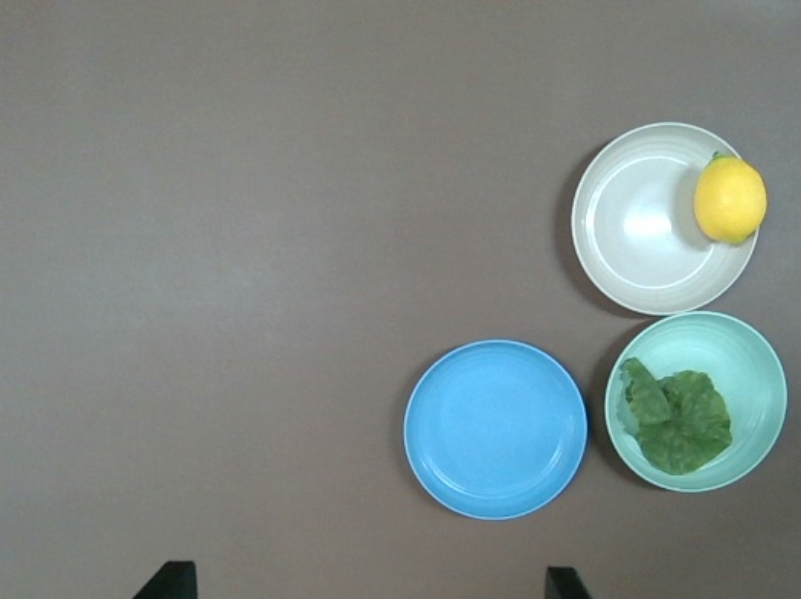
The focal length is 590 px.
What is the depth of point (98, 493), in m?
0.668
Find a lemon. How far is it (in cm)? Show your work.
Location: (731, 194)
Endpoints: (720, 241), (741, 158)
Size in the image = √((741 − 720)² + (241 − 158)²) = 86 px
True size ≈ 8.0 cm
Depth = focal length × true size / size in the image = 590 × 8.0 / 86 = 54.9 cm
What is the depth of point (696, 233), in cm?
63.2
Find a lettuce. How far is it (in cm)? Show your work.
Location: (681, 412)
Endpoints: (635, 421), (724, 401)
Size in the image = √((724 − 635)² + (421 − 401)²) = 91 px
True size ≈ 10.2 cm
Depth = focal length × true size / size in the image = 590 × 10.2 / 91 = 66.1 cm
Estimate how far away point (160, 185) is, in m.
0.632
